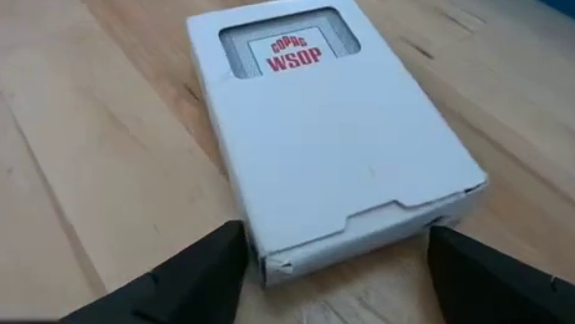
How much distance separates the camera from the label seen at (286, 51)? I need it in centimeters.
12.3
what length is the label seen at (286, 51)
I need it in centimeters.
2.3
